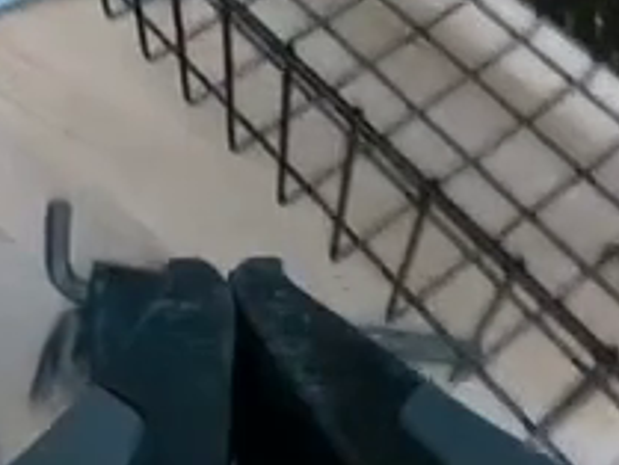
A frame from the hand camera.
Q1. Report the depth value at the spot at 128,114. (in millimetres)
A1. Depth: 465 mm.

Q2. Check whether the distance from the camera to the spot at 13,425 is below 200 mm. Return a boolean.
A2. false

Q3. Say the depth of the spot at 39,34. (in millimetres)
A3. The spot at 39,34 sits about 485 mm away.

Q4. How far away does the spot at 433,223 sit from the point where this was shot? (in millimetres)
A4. Looks like 440 mm.

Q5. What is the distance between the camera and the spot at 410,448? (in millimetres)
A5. That's 67 mm.

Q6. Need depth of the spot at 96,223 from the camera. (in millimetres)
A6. 441 mm from the camera.

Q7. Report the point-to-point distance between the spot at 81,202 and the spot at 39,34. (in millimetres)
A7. Looks like 105 mm.

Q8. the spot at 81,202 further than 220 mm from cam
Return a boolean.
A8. true

